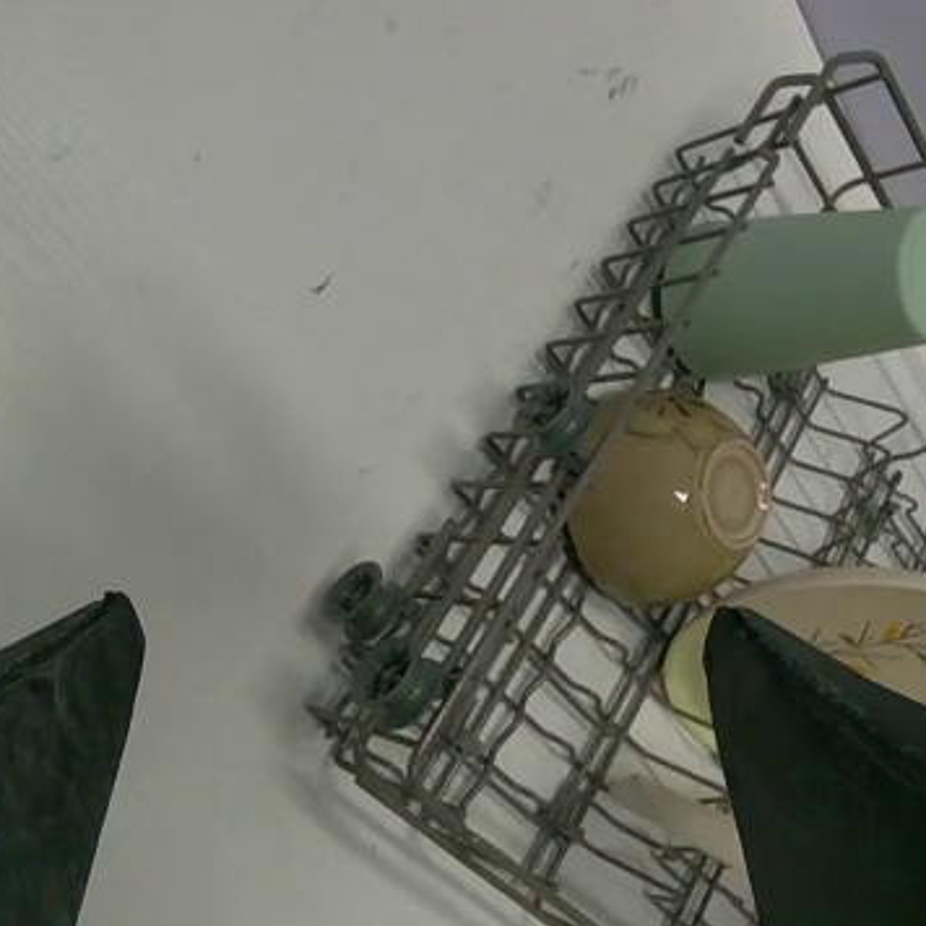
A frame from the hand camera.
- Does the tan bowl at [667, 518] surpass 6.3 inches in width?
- no
